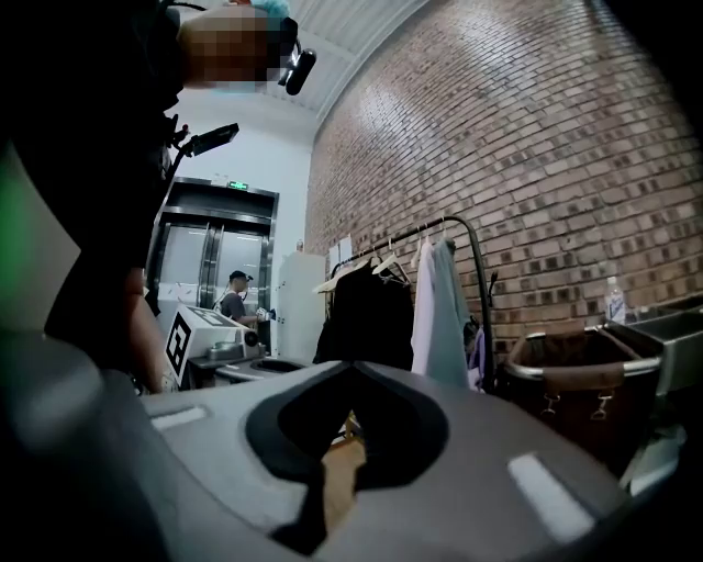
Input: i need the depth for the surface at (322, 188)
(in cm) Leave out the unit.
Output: 231.5
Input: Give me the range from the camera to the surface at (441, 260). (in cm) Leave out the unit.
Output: 38.5
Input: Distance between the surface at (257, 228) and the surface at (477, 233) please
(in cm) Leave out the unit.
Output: 301.7
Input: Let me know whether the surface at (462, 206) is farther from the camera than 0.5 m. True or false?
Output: true
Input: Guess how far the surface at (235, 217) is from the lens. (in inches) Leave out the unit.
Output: 91.4
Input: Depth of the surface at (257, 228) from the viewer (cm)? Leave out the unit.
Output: 257.7
